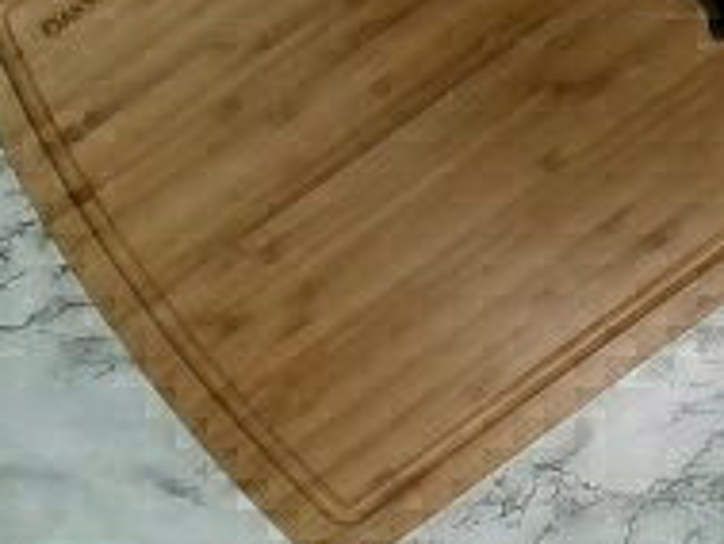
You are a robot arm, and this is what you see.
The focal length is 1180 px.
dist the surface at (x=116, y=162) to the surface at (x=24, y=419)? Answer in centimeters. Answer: roughly 11.6cm
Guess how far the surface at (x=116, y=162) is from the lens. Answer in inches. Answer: 20.2in from the camera.
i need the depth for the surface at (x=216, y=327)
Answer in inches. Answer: That's 19.7in.
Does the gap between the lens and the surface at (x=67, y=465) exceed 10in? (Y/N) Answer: Y.
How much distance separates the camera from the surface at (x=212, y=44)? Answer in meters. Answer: Close to 0.506m.
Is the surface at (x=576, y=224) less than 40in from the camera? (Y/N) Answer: Y.
